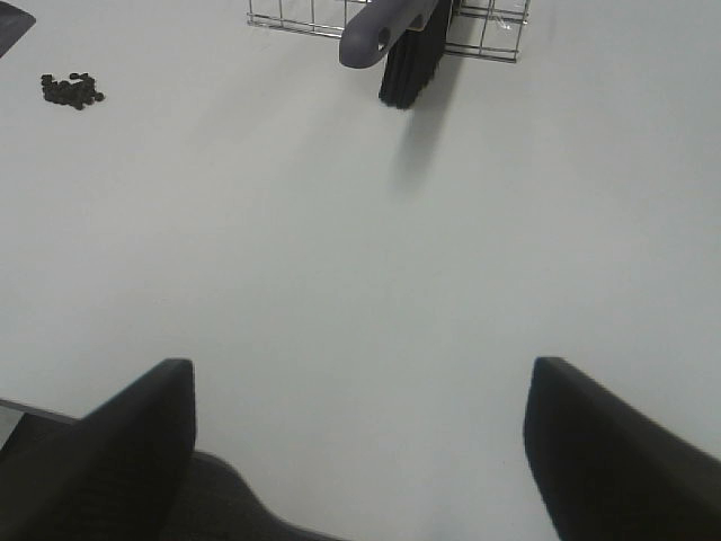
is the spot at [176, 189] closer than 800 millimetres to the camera yes
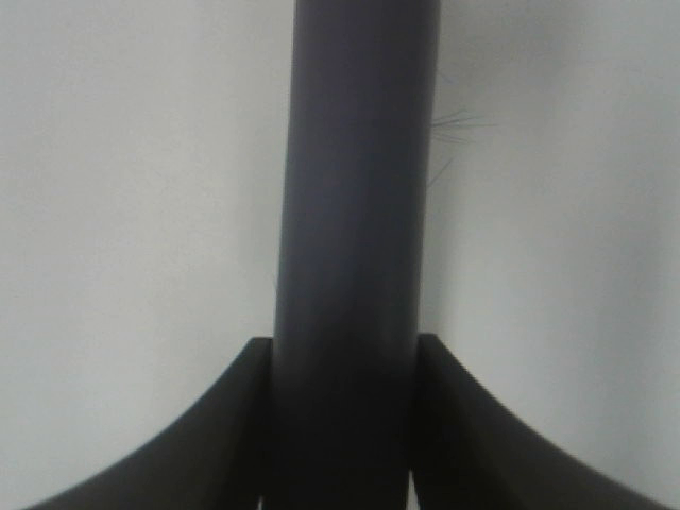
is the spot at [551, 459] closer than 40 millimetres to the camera no
